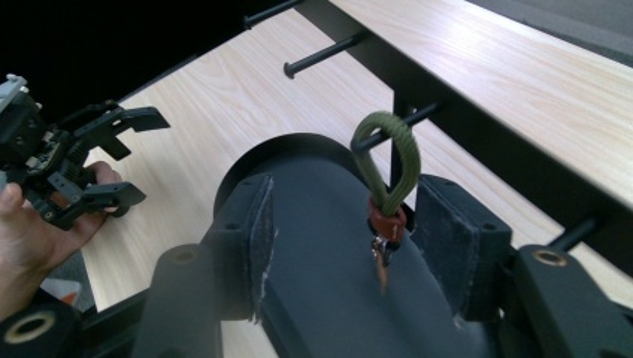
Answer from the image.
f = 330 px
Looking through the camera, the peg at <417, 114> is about 5.2 in away.
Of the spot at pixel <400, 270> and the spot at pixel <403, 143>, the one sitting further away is the spot at pixel <400, 270>.
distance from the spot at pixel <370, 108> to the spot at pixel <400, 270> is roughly 7.7 in
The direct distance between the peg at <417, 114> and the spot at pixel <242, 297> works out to 3.8 in.
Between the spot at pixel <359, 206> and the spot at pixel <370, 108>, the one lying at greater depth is the spot at pixel <370, 108>.
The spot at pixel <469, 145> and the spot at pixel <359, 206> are 7.6 in apart.
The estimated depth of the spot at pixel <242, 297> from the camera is 2.9 in.
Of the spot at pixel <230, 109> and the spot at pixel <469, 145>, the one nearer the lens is the spot at pixel <469, 145>.
